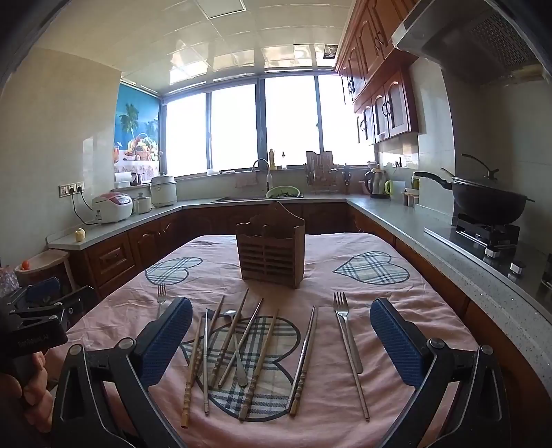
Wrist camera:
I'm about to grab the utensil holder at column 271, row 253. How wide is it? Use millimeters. ~159 millimeters.
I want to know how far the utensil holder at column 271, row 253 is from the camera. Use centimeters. ~47.1 centimeters.
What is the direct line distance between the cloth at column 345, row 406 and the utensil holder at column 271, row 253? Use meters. ~0.346 meters.
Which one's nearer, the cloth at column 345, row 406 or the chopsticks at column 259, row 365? The cloth.
